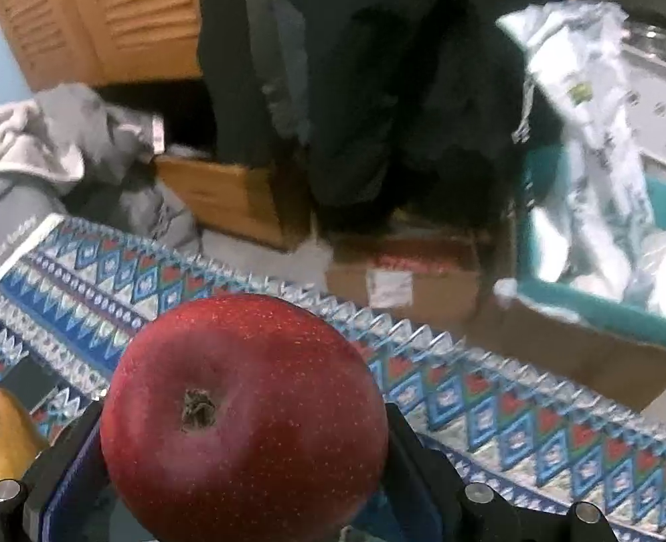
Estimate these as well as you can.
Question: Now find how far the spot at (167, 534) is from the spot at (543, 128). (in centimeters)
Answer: Around 53.4 cm

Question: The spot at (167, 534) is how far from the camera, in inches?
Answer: Around 2.7 in

